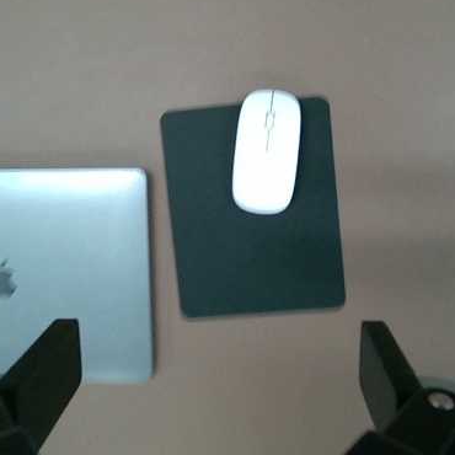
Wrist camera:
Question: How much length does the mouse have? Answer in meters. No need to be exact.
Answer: ~0.11 metres

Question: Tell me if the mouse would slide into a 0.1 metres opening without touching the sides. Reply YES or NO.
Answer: YES

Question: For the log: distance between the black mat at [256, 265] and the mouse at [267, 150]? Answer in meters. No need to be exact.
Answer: ~0.12 metres

